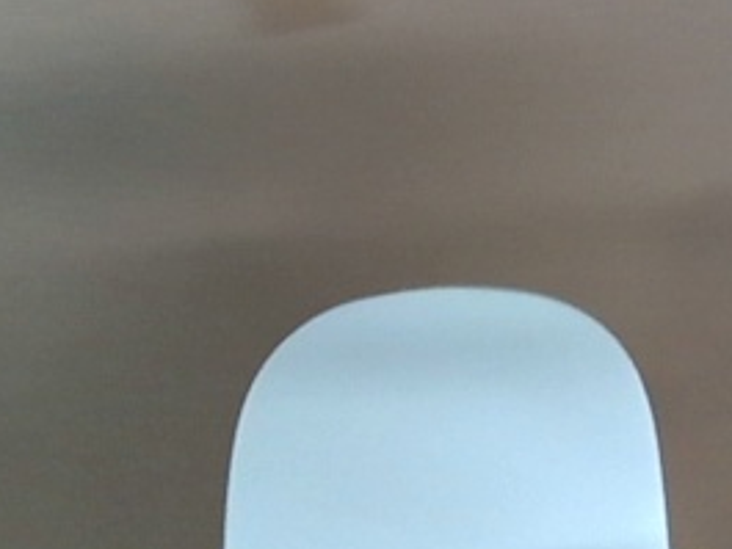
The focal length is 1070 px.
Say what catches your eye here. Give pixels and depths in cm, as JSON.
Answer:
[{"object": "mouse", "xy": [448, 486], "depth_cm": 14.4}]

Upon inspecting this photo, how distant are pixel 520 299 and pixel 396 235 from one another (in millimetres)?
109

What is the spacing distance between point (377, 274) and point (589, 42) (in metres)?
0.075

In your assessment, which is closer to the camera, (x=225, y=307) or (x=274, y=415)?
(x=274, y=415)

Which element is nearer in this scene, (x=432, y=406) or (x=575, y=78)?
(x=432, y=406)

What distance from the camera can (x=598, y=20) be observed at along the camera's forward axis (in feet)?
0.773

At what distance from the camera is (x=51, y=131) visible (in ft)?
0.873

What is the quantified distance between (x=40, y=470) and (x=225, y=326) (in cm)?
6.4

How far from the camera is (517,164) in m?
0.248

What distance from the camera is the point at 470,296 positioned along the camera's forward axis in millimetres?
152

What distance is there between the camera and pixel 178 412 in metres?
0.281

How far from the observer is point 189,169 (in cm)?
26.3

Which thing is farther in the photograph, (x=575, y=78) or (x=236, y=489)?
(x=575, y=78)

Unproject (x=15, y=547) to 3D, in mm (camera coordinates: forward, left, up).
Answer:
(300, 90, -71)

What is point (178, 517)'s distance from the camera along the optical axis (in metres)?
0.289

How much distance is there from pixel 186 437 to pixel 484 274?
0.087m

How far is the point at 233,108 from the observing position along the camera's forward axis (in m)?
0.256

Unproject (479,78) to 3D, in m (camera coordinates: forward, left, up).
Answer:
(0.244, -0.026, 0.045)
